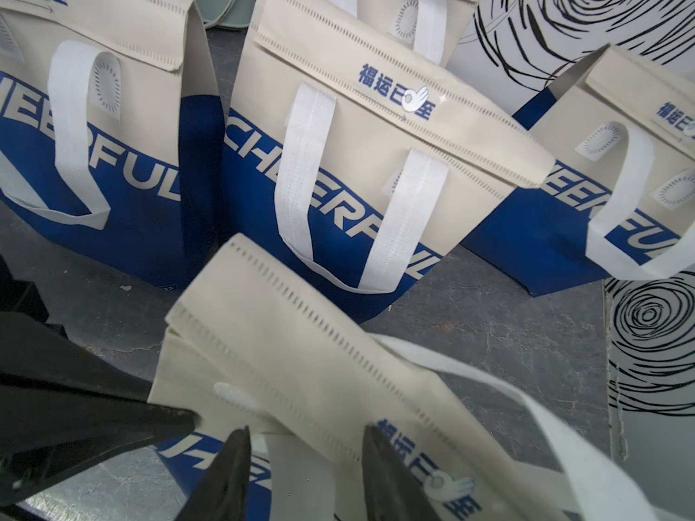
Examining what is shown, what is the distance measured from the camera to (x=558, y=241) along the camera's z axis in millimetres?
406

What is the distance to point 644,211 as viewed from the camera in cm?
35.7

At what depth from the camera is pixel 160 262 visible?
274mm

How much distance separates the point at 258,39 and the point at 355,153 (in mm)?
91

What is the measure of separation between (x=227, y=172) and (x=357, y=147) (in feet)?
0.39

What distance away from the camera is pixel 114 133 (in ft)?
0.62

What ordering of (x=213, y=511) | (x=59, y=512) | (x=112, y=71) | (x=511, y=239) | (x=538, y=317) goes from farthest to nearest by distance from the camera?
(x=538, y=317) → (x=511, y=239) → (x=59, y=512) → (x=112, y=71) → (x=213, y=511)

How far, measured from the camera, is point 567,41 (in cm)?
53.1

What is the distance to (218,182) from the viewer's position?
29.2 cm

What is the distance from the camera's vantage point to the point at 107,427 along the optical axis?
10.2 cm

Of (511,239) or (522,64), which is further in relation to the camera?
(522,64)

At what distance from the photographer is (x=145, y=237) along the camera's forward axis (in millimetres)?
244

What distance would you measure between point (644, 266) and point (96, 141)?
478 mm

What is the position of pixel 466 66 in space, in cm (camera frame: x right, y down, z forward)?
(20.6, -32.2, 59.0)

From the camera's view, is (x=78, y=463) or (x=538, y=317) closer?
(x=78, y=463)

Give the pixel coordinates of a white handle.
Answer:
[304,473]

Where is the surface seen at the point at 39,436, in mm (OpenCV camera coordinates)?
(-100, 53, 88)

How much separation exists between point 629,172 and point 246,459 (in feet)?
1.19
